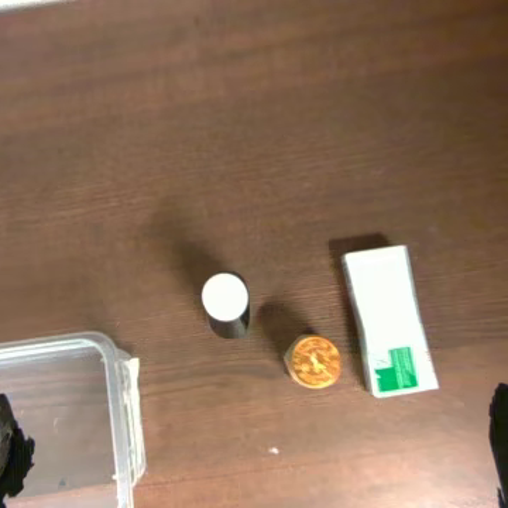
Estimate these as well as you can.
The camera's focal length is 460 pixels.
The estimated length of the white box near (400, 373) is 12 centimeters.
From the image, the width of the white box near (400, 373) is estimated at 5 centimeters.
